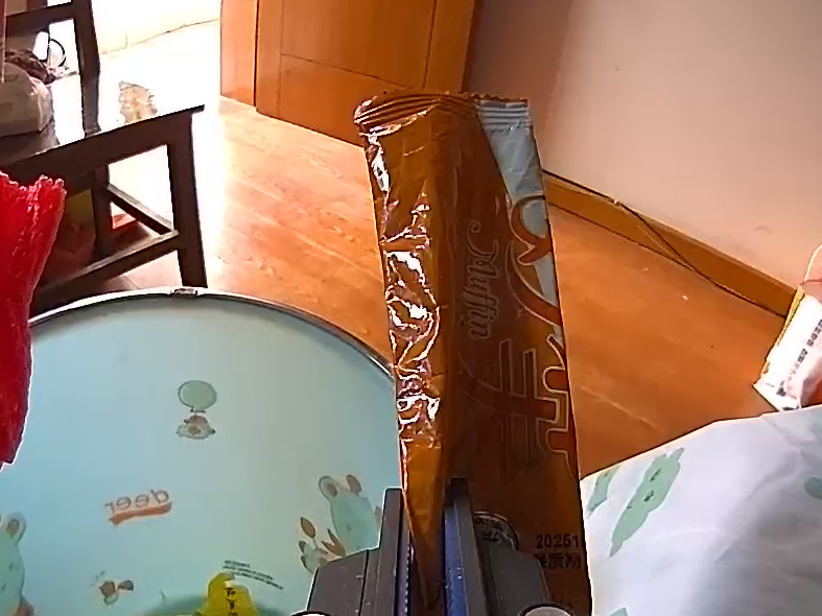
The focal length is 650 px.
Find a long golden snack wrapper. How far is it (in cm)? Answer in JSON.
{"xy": [477, 337], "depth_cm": 12.4}
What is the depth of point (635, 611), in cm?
19.5
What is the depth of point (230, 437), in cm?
32.0
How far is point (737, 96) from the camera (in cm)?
134.0
